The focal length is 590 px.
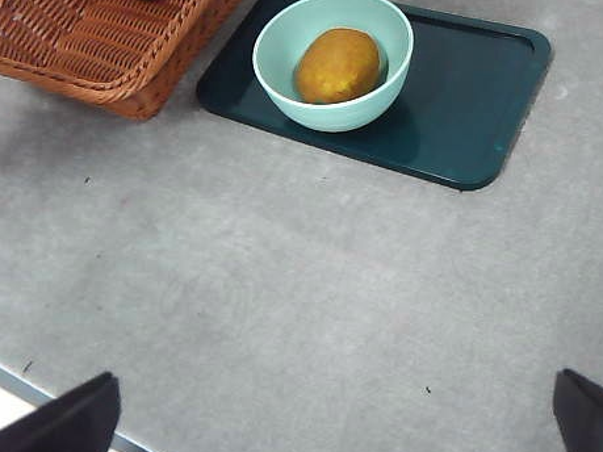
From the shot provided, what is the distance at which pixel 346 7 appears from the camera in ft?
1.549

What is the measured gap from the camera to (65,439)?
10.3 centimetres

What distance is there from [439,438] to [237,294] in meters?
0.166

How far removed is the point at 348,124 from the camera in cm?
43.8

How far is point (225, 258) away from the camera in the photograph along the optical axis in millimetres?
435

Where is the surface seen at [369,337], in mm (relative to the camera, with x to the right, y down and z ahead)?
(45, 73, 383)

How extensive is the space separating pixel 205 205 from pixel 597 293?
0.935 ft

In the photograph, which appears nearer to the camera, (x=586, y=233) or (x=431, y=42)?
(x=586, y=233)

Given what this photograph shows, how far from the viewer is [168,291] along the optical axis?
0.429 meters

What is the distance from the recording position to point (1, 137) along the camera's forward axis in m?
0.540

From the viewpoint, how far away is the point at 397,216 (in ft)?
1.400

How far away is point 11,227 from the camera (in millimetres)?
486

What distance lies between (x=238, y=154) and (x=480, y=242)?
204mm

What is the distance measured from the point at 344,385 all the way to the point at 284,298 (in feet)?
0.246

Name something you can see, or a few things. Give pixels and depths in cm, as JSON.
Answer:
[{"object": "wicker basket", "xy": [78, 26], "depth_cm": 58.8}, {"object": "brownish-orange fruit", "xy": [338, 63], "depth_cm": 44.8}, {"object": "mint-teal bowl", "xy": [339, 116], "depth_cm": 42.5}, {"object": "plate", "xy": [470, 92], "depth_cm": 46.8}]

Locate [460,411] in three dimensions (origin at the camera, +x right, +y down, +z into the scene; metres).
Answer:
(0.095, 0.112, 0.348)

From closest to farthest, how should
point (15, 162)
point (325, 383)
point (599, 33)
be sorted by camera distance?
point (325, 383)
point (599, 33)
point (15, 162)

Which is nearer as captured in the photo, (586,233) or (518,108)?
(586,233)
